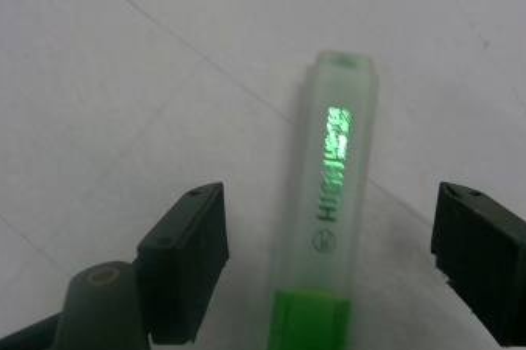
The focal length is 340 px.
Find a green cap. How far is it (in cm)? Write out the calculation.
Location: (310, 315)
Edges: (271, 329), (344, 336)
Size in the image = √((344 - 271)² + (336 - 329)²) = 73 px
True size ≈ 2.3 cm
Depth = focal length · true size / size in the image = 340 · 2.3 / 73 = 10.7 cm
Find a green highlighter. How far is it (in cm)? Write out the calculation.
Location: (313, 291)
Edges: (291, 210), (360, 219)
Size in the image = √((360 - 291)² + (219 - 210)²) = 70 px
True size ≈ 2.3 cm
Depth = focal length · true size / size in the image = 340 · 2.3 / 70 = 11.2 cm
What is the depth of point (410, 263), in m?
0.124
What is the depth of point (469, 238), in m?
0.081
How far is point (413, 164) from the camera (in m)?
0.128
